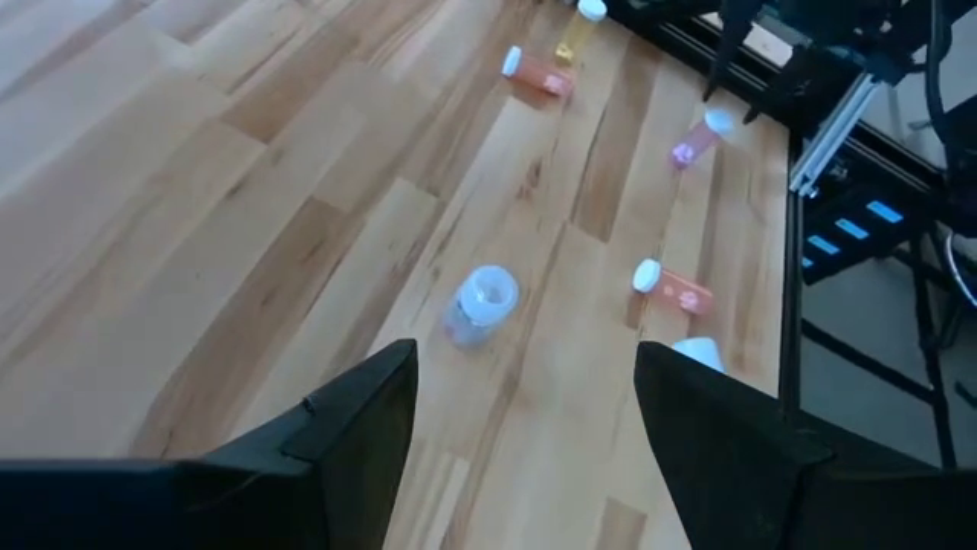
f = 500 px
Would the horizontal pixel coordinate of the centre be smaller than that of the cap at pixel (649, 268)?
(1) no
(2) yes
(2)
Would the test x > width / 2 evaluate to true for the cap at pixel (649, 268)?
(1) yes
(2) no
(1)
